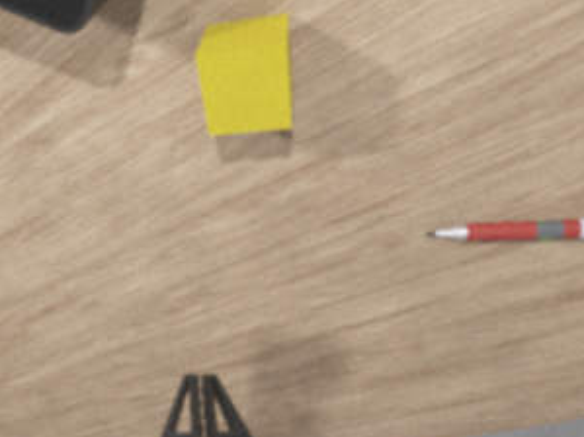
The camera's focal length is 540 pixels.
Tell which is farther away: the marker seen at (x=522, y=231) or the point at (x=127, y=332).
point at (x=127, y=332)
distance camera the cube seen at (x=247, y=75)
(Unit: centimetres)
32.8
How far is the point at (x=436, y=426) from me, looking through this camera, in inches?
24.9
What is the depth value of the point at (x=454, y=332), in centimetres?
53.8
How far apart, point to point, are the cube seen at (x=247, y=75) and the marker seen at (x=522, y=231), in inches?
9.7
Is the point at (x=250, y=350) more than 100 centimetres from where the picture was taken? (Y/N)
N
